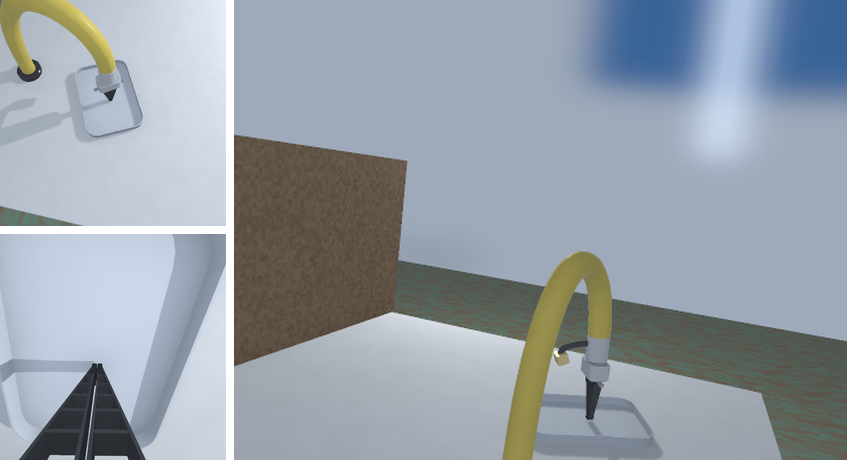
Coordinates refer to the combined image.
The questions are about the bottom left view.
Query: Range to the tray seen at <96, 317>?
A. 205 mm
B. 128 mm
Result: B
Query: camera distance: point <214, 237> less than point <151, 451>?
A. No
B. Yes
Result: B
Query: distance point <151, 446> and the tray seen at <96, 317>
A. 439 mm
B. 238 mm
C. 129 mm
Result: B
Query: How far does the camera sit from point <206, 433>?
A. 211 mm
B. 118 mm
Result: A
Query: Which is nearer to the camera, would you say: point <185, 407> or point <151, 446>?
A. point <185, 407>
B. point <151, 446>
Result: A
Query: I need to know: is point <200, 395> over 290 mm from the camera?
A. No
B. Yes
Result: A
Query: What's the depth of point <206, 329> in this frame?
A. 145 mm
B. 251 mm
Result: A
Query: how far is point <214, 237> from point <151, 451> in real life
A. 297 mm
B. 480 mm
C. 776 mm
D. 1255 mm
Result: A
